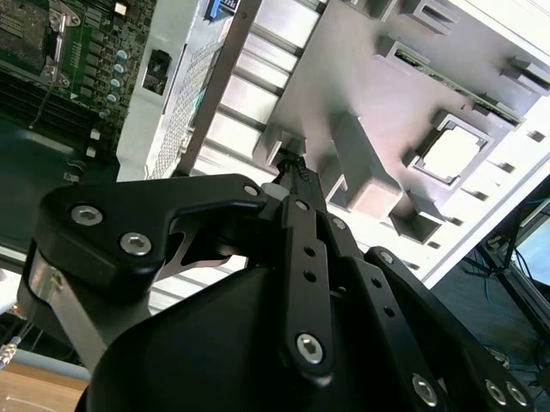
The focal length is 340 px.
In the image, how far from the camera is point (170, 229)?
91 millimetres

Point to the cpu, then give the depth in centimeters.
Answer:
[451, 154], 33.3 centimeters

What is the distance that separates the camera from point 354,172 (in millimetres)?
245

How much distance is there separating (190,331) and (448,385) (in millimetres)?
67

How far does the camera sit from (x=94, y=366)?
68 mm

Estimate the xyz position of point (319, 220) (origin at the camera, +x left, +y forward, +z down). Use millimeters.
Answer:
(-17, 130, 6)

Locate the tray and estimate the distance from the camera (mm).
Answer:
[345,69], 310 mm

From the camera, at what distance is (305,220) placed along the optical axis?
11.6cm

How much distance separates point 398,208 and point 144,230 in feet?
1.158

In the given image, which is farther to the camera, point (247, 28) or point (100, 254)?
point (247, 28)

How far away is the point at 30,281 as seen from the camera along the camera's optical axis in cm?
8.4

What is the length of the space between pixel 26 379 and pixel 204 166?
81.4 cm

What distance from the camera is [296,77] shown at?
31.5cm

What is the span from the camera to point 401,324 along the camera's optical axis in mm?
84

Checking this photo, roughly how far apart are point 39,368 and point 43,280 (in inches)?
38.70

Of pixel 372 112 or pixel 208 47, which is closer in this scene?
pixel 208 47

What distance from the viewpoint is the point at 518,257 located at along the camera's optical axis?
1.198m

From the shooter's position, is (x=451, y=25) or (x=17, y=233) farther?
(x=451, y=25)

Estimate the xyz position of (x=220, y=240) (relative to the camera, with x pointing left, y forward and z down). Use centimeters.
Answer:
(1.8, 11.3, 1.2)
